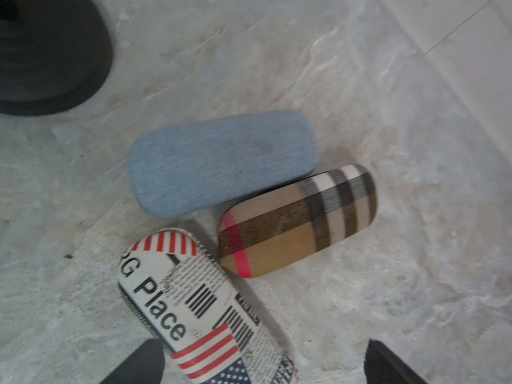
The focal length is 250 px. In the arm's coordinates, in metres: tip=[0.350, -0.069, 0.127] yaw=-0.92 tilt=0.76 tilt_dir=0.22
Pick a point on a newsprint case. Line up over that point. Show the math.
Newsprint case: at (205, 318)
Spot straight below the gripper: (220, 308)
Offset right in the image ≈ -0.010 m
Offset up in the image ≈ -0.005 m
Image right, in the arm's axes = (cos(yaw), sin(yaw)) = (cos(-0.92), sin(-0.92)) = (0.606, -0.796)
Image up, in the arm's axes = (-sin(yaw), cos(yaw)) = (0.796, 0.606)
Move = offset right * image right + offset up * image up = -0.010 * (0.606, -0.796) + (-0.005) * (0.796, 0.606) = (-0.010, 0.005) m
Target = tip + move = (0.350, -0.069) + (-0.010, 0.005) = (0.340, -0.064) m
Length of the move = sqrt((-0.010)^2 + 0.005^2) = 0.011 m
Lined up before moving (within 0.02 m)? 0.011 < 0.02, so yes
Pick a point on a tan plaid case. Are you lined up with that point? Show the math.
Tan plaid case: at (297, 222)
Spot straight below the gripper: (220, 308)
Offset right in the image ≈ 0.058 m
Offset up in the image ≈ 0.059 m
Image right, in the arm's axes = (cos(yaw), sin(yaw)) = (cos(-0.92), sin(-0.92)) = (0.606, -0.796)
Image up, in the arm's axes = (-sin(yaw), cos(yaw)) = (0.796, 0.606)
Move = offset right * image right + offset up * image up = 0.058 * (0.606, -0.796) + 0.059 * (0.796, 0.606) = (0.082, -0.010) m
Target = tip + move = (0.350, -0.069) + (0.082, -0.010) = (0.432, -0.079) m
Length of the move = sqrt(0.082^2 + (-0.010)^2) = 0.083 m
Lined up (within 0.02 m)? 0.083 >= 0.02, so no
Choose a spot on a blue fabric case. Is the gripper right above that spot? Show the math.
Blue fabric case: at (225, 163)
Spot straight below the gripper: (220, 308)
Offset right in the image ≈ 0.000 m
Offset up in the image ≈ 0.098 m
Image right, in the arm's axes = (cos(yaw), sin(yaw)) = (cos(-0.92), sin(-0.92)) = (0.606, -0.796)
Image up, in the arm's axes = (-sin(yaw), cos(yaw)) = (0.796, 0.606)
Move = offset right * image right + offset up * image up = 0.000 * (0.606, -0.796) + 0.098 * (0.796, 0.606) = (0.078, 0.059) m
Target = tip + move = (0.350, -0.069) + (0.078, 0.059) = (0.428, -0.010) m
Length of the move = sqrt(0.078^2 + 0.059^2) = 0.098 m
Lined up (within 0.02 m)? 0.098 >= 0.02, so no
